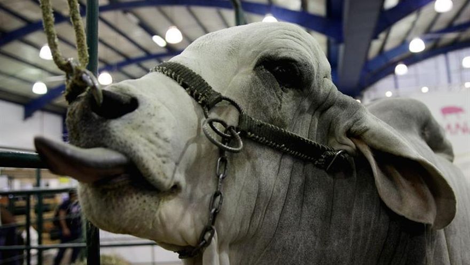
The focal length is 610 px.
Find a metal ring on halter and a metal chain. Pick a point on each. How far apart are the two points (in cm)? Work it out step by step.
Metal ring on halter: pixel (219, 143), depth: about 103.9 cm
Metal chain: pixel (213, 202), depth: about 103.9 cm
Gap across the image: about 10.2 cm
Depth gap = 103.9 - 103.9 = 0.0 cm
Straight-line distance = sqrt(gap across the image^2 + depth gap^2) = sqrt(10.2^2 + 0.0^2) = 10.2 cm
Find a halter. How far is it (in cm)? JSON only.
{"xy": [236, 134], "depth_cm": 106.7}
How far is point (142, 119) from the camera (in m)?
0.965
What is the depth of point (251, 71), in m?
1.159
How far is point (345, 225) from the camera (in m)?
1.208
